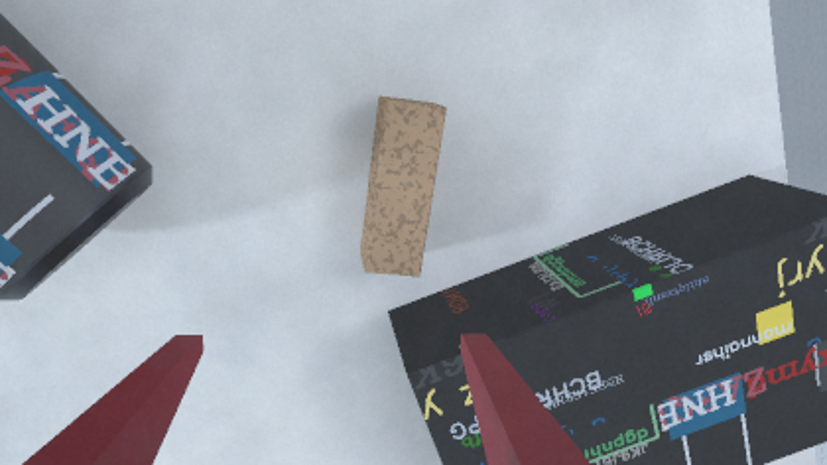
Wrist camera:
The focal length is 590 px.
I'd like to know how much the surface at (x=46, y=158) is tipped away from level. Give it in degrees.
41
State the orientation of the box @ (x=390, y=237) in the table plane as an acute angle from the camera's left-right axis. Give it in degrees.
82
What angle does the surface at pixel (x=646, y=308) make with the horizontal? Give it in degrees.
0
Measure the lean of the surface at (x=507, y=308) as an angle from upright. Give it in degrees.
0
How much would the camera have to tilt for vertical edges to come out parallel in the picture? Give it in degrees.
71
